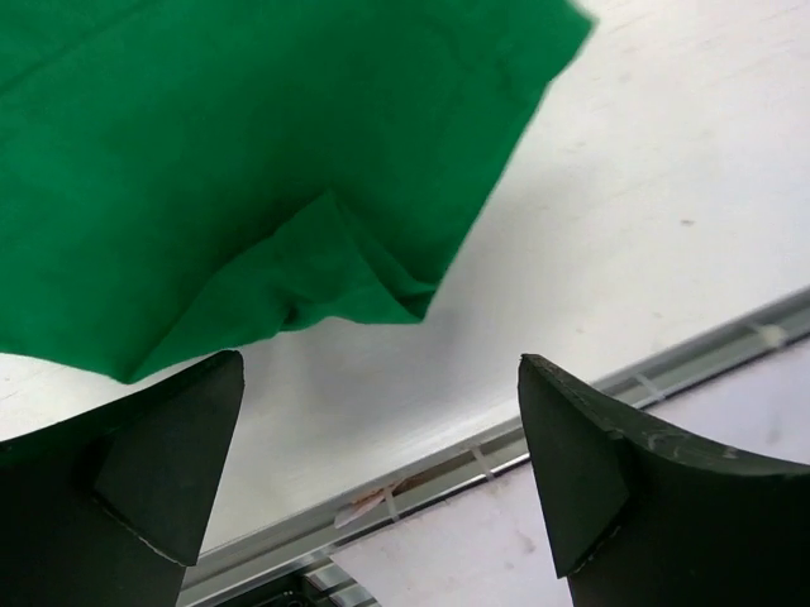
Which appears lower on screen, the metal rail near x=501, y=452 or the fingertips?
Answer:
The metal rail near x=501, y=452 is lower in the 2D image.
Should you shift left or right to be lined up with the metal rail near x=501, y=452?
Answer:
Right for the metal rail near x=501, y=452.
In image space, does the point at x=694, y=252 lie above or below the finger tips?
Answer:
The point at x=694, y=252 appears above the finger tips in the photo.
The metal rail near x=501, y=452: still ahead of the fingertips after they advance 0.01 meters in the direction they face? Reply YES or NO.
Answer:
YES
